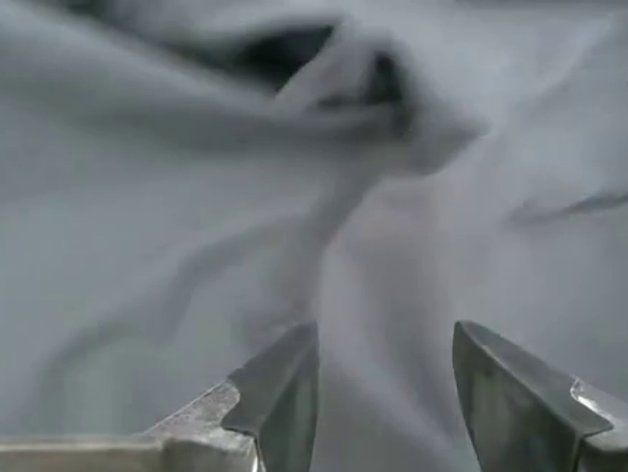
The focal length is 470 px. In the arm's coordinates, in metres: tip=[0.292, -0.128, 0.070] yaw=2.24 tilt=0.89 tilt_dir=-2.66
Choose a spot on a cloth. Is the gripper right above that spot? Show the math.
Cloth: pixel (375, 289)
Going straight down, the gripper lands at: (326, 411)
Offset right in the picture ≈ 0.020 m
Offset up in the picture ≈ 0.050 m
Picture right, in the arm's axes = (cos(yaw), sin(yaw)) = (cos(2.24), sin(2.24)) = (-0.620, 0.784)
Picture up, in the arm's axes = (-sin(yaw), cos(yaw)) = (-0.784, -0.620)
Move = offset right × picture right + offset up × picture up = 0.020 × (-0.620, 0.784) + 0.050 × (-0.784, -0.620) = (-0.052, -0.015) m
New position = tip + move = (0.292, -0.128) + (-0.052, -0.015) = (0.240, -0.143) m
Length of the move = √((-0.052)² + (-0.015)²) = 0.054 m
Lined up (within 0.02 m)? 0.054 ≥ 0.02, so no
